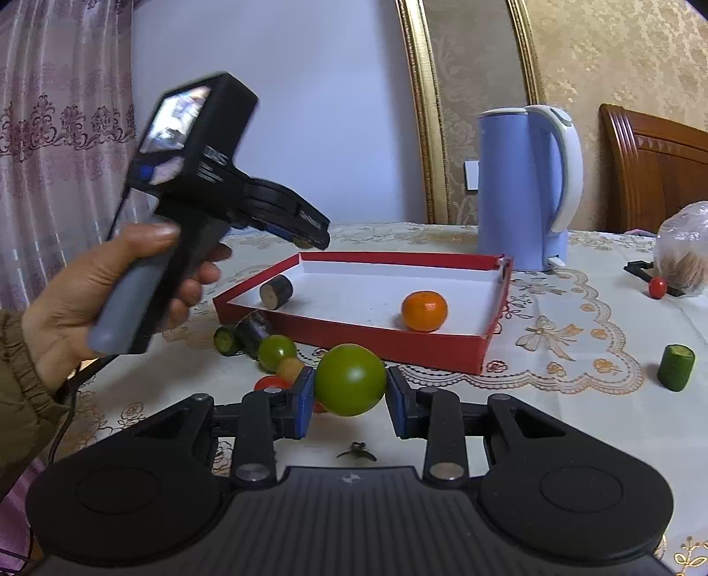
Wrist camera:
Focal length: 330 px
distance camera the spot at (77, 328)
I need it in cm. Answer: 15.2 cm from the camera.
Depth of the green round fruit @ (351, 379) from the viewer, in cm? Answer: It's 12.9 cm away.
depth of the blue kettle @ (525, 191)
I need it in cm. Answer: The depth is 38.8 cm.
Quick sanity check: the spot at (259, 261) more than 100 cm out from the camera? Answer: no
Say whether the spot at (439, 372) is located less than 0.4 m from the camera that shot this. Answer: yes
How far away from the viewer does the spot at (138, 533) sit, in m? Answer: Roughly 0.034 m from the viewpoint.
